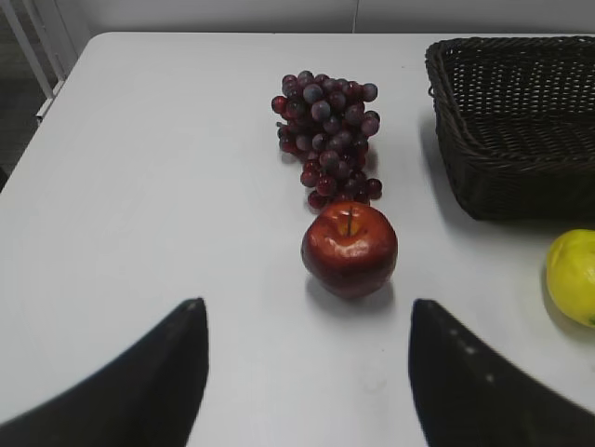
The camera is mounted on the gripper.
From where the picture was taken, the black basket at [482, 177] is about 351 millimeters away.
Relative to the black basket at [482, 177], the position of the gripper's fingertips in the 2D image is lower.
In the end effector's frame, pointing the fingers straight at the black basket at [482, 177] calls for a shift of 137 millimeters to the right and 28 millimeters down.
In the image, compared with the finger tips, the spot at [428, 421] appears lower.
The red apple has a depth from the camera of 310 millimeters.
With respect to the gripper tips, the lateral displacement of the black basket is 137 millimeters to the right.
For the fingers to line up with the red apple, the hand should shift 32 millimeters to the right.
